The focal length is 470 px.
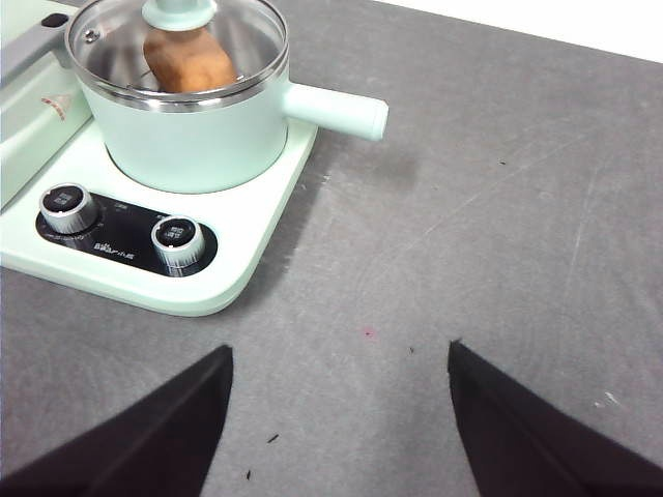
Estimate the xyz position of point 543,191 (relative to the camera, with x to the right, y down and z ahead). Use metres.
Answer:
(0.213, -0.059, 0.491)

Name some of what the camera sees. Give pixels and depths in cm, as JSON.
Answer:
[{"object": "orange-brown potato", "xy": [189, 60], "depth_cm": 34.4}, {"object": "pot", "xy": [198, 135], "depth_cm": 32.7}]

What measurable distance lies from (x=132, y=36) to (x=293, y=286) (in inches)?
9.39

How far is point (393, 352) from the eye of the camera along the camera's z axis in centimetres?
36.9

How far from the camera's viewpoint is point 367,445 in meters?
0.33

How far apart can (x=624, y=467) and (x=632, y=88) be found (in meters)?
0.69

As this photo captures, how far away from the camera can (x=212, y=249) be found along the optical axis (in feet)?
1.13

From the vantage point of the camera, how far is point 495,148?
1.719ft

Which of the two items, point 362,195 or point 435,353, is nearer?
point 435,353

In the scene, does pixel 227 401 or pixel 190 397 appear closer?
pixel 190 397

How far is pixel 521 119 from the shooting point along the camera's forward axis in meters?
0.56

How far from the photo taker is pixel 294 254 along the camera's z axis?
1.366 feet

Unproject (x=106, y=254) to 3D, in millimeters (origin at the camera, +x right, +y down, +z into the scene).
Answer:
(-165, 5, 332)

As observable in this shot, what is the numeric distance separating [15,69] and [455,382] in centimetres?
38.0

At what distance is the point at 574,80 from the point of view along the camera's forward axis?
2.028ft

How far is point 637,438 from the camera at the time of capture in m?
0.35

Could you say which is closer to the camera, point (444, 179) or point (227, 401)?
point (227, 401)

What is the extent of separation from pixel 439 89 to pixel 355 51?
12.4 centimetres
